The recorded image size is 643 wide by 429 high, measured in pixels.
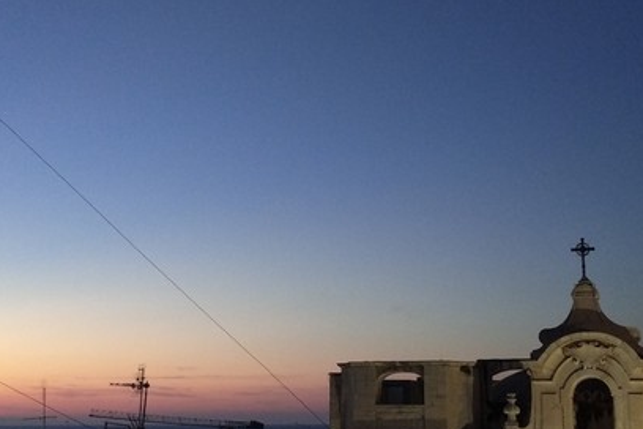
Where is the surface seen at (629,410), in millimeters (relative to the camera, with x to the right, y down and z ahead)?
(8476, 5400, 25982)

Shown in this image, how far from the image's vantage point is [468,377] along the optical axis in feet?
94.4

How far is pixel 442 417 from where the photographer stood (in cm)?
2821

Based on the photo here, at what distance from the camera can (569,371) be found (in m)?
26.8

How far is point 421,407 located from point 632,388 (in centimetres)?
614

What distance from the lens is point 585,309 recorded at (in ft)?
90.4

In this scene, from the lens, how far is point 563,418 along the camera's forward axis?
2653cm

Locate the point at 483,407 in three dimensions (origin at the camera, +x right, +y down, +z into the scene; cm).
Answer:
(495, 591, 2903)

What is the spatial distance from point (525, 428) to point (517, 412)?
20.1 inches

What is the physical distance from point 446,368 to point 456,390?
739mm

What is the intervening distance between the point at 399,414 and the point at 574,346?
561cm

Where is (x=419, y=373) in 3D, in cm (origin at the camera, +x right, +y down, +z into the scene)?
(298, 479, 2875)

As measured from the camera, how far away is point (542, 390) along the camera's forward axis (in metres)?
26.9

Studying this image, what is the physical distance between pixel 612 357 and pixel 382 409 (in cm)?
694

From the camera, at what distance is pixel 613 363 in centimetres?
2636

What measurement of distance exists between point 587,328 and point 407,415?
233 inches

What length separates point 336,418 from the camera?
2970 cm

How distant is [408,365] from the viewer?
28876 mm
